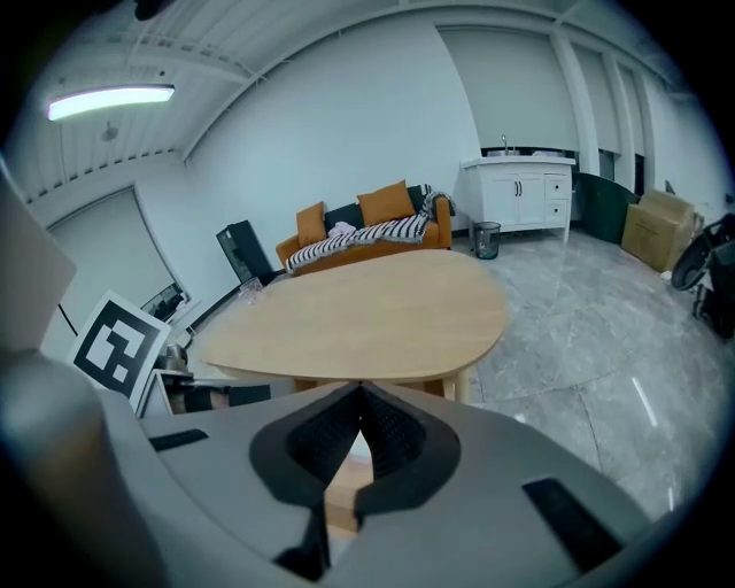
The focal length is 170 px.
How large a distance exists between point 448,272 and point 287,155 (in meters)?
2.333

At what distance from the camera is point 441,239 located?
1.265 m

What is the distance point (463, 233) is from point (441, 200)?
87.7cm

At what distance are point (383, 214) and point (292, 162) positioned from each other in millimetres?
1319

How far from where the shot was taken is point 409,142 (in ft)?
4.495

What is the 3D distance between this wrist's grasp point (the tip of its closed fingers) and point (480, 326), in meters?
0.255

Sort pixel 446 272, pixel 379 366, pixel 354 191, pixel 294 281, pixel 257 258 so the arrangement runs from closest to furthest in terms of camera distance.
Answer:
pixel 379 366 < pixel 446 272 < pixel 294 281 < pixel 354 191 < pixel 257 258

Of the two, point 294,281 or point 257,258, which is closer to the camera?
point 294,281

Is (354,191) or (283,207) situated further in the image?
(283,207)

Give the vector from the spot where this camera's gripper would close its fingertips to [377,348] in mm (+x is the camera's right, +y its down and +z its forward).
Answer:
(32, 37, 189)

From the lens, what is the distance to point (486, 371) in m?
0.575

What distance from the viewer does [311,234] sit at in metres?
1.871

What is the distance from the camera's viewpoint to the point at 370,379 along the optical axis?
24.9cm

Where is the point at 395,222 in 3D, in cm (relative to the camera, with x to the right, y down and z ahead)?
(29.5, -67.5, 147.3)

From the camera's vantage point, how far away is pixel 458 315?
0.972 ft

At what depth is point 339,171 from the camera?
1684 millimetres

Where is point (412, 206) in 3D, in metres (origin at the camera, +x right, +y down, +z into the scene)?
(0.506, -0.922, 1.601)

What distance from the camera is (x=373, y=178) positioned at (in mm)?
1661

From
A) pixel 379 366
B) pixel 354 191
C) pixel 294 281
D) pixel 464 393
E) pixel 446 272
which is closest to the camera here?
pixel 379 366

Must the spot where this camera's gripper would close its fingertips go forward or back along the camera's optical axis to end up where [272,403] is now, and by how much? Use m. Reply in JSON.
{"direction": "back", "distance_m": 0.029}

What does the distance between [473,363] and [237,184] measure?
3.154 metres

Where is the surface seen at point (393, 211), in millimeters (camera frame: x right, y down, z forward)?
(299, -838, 1589)

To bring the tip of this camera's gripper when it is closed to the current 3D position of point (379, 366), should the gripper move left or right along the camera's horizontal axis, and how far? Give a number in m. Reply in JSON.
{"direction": "right", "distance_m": 0.033}

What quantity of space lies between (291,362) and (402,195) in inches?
69.16

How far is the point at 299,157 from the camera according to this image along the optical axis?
1.650 m

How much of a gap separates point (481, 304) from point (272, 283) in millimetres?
2848
